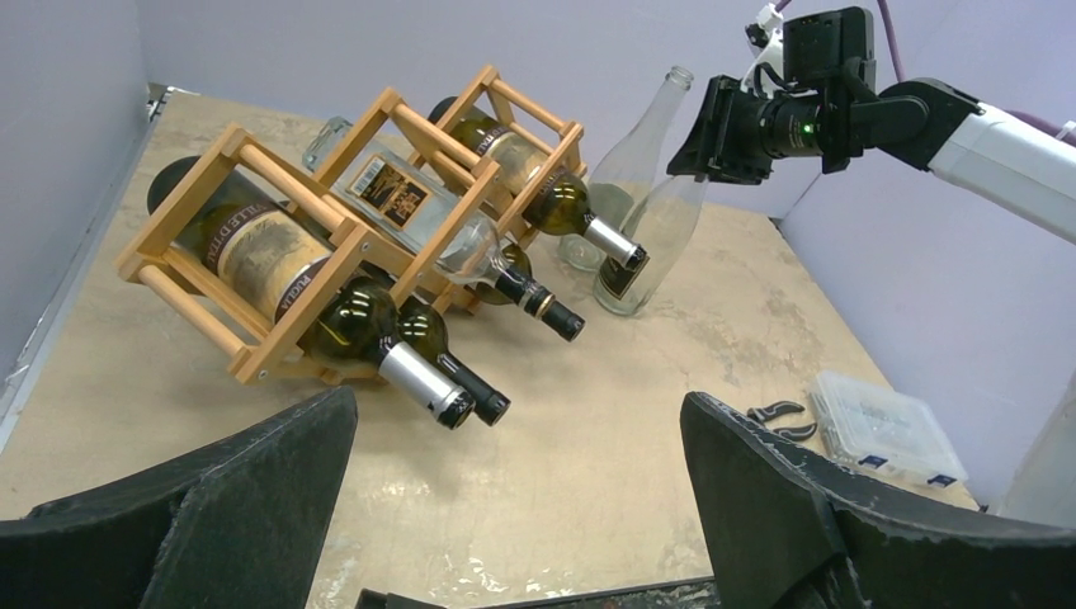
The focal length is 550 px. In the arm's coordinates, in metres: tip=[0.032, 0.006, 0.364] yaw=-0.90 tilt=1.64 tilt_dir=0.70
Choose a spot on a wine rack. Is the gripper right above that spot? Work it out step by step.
Wine rack: at (159, 265)
Spot straight below the gripper: below the picture
Gap right in the picture: about -0.201 m
Gap up in the picture: about 0.198 m
Picture right, in the arm's axes = (cos(yaw), sin(yaw)) = (cos(-0.90), sin(-0.90)) = (0.622, -0.783)
Picture up, in the arm's axes = (-sin(yaw), cos(yaw)) = (0.783, 0.622)
Move = gap right * picture right + gap up * picture up = -0.201 * (0.622, -0.783) + 0.198 * (0.783, 0.622) = (0.030, 0.281) m
New position = tip + move = (0.032, 0.006) + (0.030, 0.281) = (0.062, 0.287) m
Length of the move = sqrt(0.030^2 + 0.281^2) = 0.283 m
Lined up (within 0.02 m)? 0.283 >= 0.02, so no
